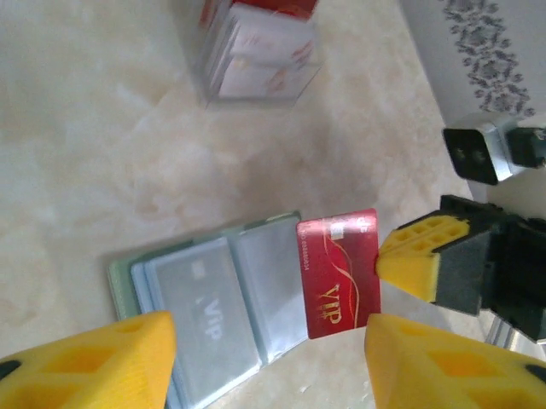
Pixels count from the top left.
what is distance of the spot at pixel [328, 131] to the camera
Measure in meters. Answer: Roughly 0.354 m from the viewpoint.
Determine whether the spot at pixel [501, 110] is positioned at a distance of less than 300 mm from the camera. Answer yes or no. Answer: no
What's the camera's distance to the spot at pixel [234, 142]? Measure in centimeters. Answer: The camera is 27.2 cm from the spot at pixel [234, 142].
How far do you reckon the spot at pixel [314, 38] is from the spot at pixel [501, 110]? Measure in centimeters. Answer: About 46.9 cm.
